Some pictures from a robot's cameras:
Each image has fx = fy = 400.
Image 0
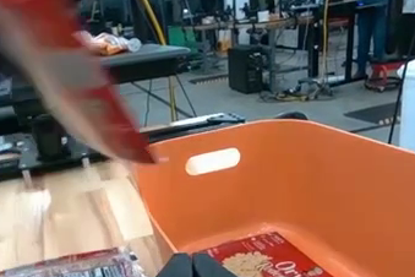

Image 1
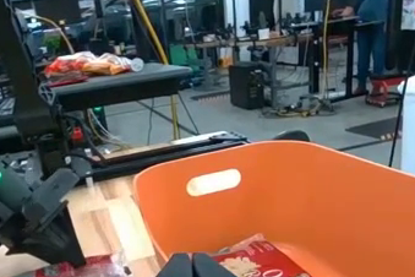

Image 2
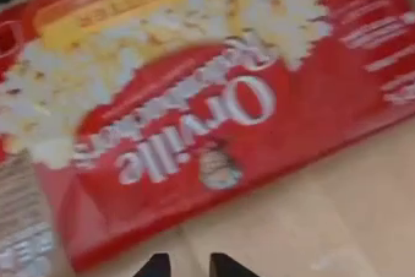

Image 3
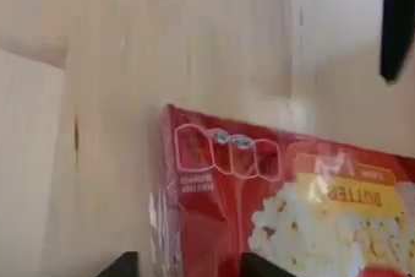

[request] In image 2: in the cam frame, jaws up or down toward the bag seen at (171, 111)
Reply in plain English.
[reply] It's up.
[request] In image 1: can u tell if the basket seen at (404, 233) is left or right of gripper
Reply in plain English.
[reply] Right.
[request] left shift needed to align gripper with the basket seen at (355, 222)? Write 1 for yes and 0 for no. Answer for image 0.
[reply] 0
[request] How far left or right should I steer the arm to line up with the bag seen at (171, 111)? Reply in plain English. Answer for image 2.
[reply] Best guess: 0.006 m left.
